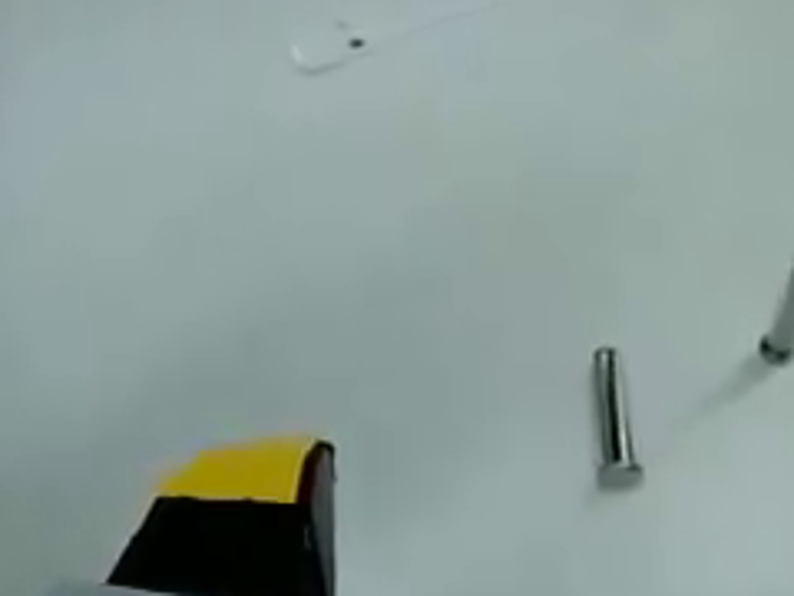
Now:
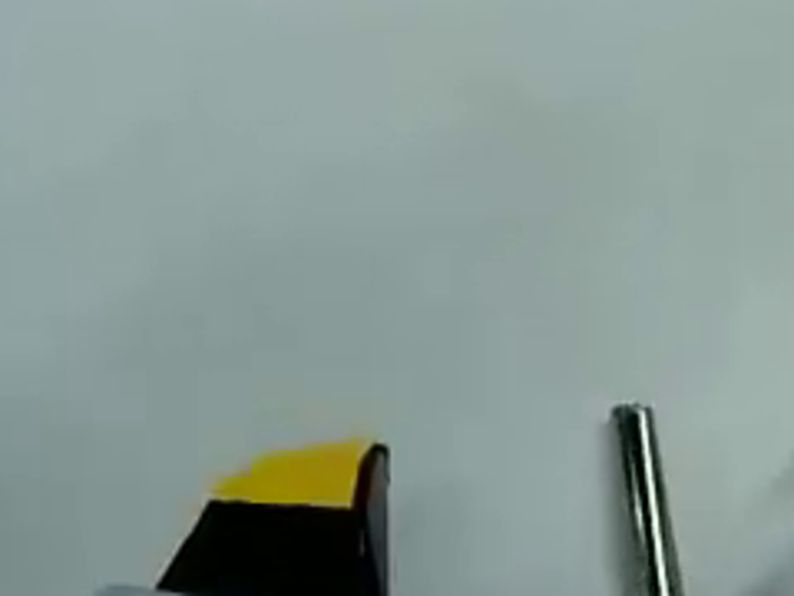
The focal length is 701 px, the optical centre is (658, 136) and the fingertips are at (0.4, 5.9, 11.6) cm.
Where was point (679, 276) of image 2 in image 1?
[646, 280]
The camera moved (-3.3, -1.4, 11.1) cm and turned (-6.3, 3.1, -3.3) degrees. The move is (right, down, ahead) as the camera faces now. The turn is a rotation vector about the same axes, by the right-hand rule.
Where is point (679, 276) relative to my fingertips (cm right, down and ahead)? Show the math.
Same point in image 1: (646, 280)
Lens distortion: small
Without the rotation = (646, 280) rotated by (6.3, -3.1, 3.3) degrees = (603, 199)
Parallax in y = 199 - 276 = -77 px
Pixels from centre = 199 - 136 = 63 px
Depth = (focal length * move down - pixels from centre * move ahead) / parallax = (701 * (-1.4) - 63 * 11.1) / (-77) = (-981.4 - 699.3) / (-77) = -1680.7 / (-77) = 21.8 cm
Right of the camera = (x - centre x) * depth / focal length = (679 - 658) * 21.8 / 701 = 0.7 cm
Down from the camera = (y - centre y) * depth / focal length = (276 - 136) * 21.8 / 701 = 4.4 cm
Offset = (right, down, depth) - fingertips = (0.7, 4.4, 21.8) - (0.4, 5.9, 11.6) = (0.3, -1.5, 10.2) cm
Would the fingertips close on that exact spot? no
